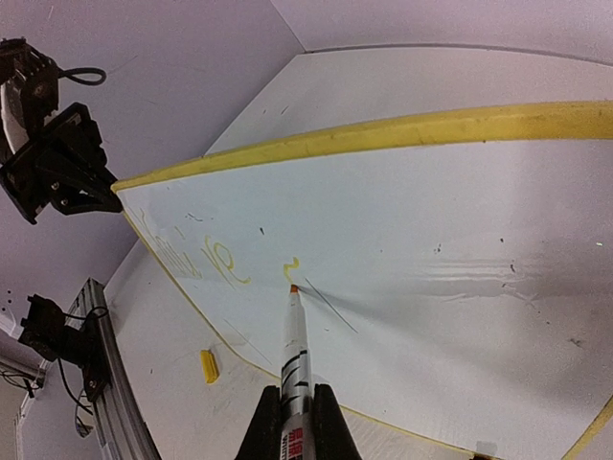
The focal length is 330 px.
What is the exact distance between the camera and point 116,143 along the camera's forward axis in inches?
22.87

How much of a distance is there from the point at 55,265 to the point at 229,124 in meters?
0.507

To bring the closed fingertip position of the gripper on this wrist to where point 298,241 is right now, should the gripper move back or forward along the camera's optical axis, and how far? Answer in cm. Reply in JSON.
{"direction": "forward", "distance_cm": 2.3}

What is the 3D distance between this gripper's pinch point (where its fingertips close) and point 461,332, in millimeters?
55

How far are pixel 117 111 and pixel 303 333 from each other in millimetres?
635

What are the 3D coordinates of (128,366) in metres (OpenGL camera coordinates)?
(-0.269, -0.214, -0.443)

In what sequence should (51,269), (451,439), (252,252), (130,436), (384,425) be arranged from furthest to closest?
(51,269)
(130,436)
(384,425)
(451,439)
(252,252)

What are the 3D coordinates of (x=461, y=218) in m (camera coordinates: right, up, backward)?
(0.038, 0.003, -0.070)

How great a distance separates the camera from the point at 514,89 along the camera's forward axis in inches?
12.59

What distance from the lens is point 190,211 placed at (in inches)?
6.04

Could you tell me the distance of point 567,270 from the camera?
59 millimetres

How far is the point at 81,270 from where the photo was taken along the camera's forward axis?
0.619 m

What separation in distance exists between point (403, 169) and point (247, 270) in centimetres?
10.6

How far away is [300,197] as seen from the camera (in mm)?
101

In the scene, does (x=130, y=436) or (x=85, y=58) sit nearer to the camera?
(x=130, y=436)

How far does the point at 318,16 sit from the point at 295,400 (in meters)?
0.739

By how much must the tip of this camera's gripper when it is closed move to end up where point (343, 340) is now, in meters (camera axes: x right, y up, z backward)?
(0.019, -0.001, -0.056)

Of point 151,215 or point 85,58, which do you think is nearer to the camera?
point 151,215

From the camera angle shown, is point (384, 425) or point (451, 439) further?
point (384, 425)

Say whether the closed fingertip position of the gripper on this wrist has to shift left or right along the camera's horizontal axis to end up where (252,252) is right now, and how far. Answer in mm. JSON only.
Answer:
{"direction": "left", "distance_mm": 23}

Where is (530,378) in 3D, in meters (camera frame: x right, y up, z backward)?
(0.084, -0.054, -0.092)

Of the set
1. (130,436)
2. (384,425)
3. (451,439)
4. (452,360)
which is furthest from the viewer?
(130,436)

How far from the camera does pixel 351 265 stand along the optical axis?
10.9 cm

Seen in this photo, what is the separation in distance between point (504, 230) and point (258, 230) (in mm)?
89

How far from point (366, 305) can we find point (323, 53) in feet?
2.235

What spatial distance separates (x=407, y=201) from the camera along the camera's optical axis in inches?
3.04

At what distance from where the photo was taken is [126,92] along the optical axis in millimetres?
557
